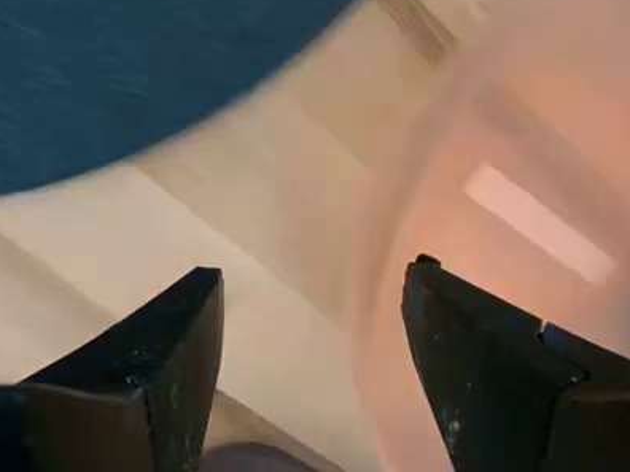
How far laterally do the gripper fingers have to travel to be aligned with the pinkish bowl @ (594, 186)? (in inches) 4.0 inches right
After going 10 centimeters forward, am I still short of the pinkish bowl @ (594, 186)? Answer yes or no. no
